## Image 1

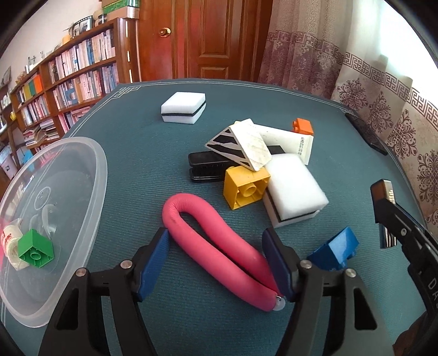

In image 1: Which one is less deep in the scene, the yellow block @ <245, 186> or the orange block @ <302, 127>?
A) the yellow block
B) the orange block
A)
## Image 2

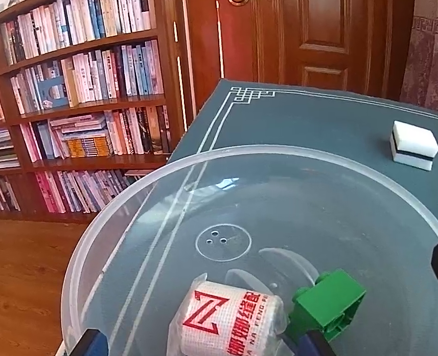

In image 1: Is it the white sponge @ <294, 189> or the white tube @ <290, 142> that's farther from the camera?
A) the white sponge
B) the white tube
B)
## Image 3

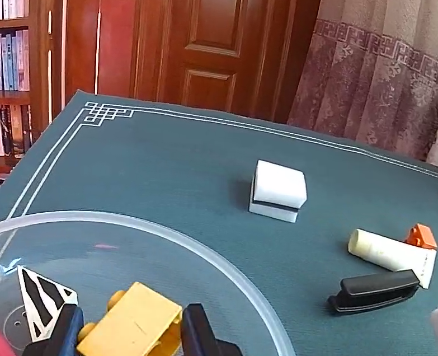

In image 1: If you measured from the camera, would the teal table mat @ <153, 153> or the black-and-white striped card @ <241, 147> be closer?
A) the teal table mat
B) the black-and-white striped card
B)
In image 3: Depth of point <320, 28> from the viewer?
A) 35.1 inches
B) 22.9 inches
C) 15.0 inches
A)
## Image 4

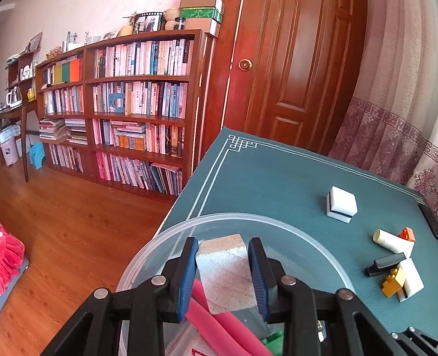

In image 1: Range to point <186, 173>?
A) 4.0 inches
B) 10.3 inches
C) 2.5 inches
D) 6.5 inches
D)
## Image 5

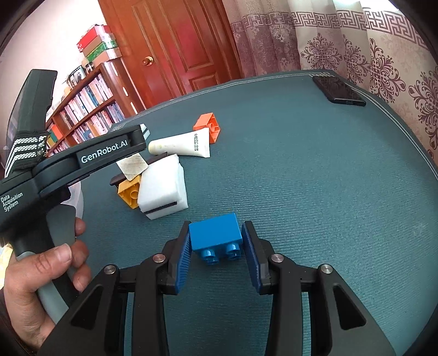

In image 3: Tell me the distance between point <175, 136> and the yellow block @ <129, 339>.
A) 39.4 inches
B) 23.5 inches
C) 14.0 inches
C)
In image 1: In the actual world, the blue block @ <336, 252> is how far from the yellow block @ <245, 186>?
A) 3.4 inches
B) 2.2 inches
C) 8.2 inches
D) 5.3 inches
A)
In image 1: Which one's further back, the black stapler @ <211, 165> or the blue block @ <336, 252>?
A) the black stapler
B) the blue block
A)
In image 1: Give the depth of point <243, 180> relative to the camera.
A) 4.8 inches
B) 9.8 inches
A)
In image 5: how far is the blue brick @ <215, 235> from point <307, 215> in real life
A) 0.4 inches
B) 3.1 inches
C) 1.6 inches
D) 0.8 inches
B)
